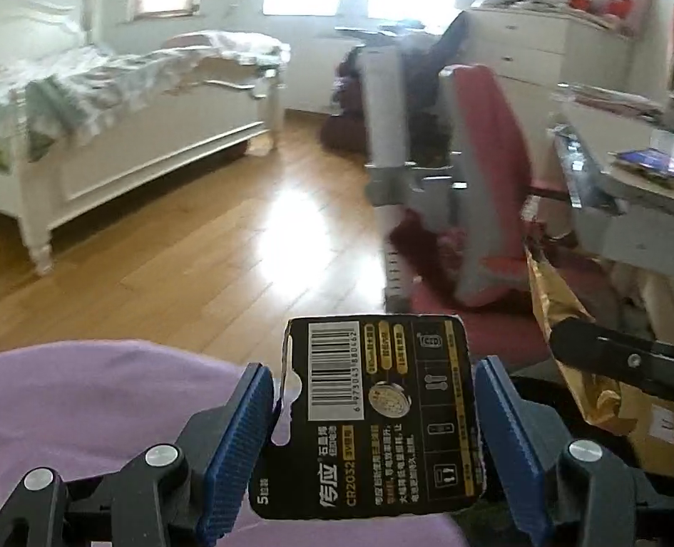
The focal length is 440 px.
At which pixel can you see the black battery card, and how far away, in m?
(377, 420), 0.111 m

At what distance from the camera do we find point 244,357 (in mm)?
1215

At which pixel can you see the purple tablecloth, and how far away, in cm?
(28, 427), 28.5 cm

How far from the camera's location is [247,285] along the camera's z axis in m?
1.521

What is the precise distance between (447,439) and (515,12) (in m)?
2.574

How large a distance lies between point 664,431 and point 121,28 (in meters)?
4.683

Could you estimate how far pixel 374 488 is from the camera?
101 mm

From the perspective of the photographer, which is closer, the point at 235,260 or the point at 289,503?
the point at 289,503

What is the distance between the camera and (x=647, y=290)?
1161 millimetres

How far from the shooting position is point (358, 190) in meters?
2.375

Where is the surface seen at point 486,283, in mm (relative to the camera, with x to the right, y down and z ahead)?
(240, 17, 681)

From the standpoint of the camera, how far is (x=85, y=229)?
1.777 meters

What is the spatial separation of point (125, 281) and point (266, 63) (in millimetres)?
1723

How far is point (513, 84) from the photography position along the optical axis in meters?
2.176

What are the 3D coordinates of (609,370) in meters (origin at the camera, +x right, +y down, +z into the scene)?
(0.104, 0.038, 0.142)

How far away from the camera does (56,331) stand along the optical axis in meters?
1.201

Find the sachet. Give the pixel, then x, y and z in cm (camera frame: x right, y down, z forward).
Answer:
(555, 313), at (9.4, 1.8, 17.2)

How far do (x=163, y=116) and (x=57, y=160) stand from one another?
625mm

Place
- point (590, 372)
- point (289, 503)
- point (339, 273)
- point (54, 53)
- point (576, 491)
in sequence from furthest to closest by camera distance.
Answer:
point (54, 53) > point (339, 273) > point (590, 372) > point (289, 503) > point (576, 491)

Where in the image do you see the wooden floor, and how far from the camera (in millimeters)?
[170, 249], 1685 millimeters

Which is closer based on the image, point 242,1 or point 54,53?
point 54,53
